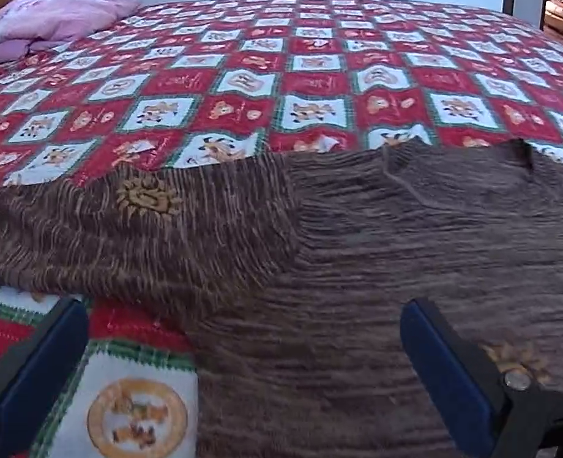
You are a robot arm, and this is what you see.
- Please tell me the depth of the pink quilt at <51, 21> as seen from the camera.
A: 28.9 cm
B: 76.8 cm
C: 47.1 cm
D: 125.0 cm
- B
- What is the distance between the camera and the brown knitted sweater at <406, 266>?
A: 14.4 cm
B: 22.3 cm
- B
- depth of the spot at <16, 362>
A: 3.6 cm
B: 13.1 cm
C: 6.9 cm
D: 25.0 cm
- C
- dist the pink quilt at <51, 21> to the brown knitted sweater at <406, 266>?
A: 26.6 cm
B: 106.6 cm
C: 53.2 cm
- B
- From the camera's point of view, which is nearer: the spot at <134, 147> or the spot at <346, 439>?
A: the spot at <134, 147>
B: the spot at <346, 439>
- B
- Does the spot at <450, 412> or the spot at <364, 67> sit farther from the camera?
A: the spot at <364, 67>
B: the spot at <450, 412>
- A
